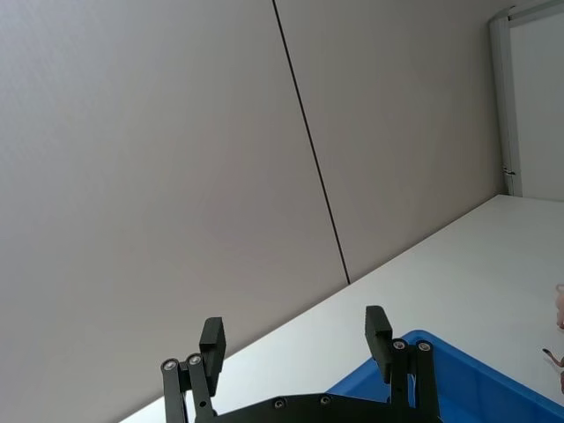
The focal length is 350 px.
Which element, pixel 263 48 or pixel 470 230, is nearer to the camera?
pixel 263 48

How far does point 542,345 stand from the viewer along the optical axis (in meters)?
0.381

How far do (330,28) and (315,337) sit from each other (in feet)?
1.497

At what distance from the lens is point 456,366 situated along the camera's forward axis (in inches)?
12.51

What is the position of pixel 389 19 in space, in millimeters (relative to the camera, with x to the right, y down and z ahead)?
(172, -304, 562)

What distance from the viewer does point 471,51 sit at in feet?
2.147

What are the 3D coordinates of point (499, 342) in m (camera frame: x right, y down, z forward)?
(0.251, 0.158, 0.400)

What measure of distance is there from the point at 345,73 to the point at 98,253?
43.4 centimetres

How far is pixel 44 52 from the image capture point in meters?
0.365

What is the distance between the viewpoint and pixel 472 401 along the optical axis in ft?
1.035

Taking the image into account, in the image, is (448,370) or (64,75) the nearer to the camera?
(448,370)

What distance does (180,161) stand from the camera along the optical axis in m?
0.448

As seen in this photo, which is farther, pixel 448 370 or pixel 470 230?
pixel 470 230

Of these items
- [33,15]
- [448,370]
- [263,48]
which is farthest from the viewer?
[263,48]

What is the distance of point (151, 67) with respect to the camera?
41.6 centimetres

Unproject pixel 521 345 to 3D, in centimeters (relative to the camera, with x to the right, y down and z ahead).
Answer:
(26.8, 15.7, 38.7)

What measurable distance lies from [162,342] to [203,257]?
0.413 feet

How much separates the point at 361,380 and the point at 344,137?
36.4 centimetres

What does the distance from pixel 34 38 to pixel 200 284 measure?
342 millimetres

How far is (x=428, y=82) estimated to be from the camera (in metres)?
0.620

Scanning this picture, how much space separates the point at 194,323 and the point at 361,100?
0.429m

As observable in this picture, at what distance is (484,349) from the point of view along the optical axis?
0.397 metres

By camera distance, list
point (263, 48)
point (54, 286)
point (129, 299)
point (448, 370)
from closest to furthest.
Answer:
point (448, 370) → point (54, 286) → point (129, 299) → point (263, 48)
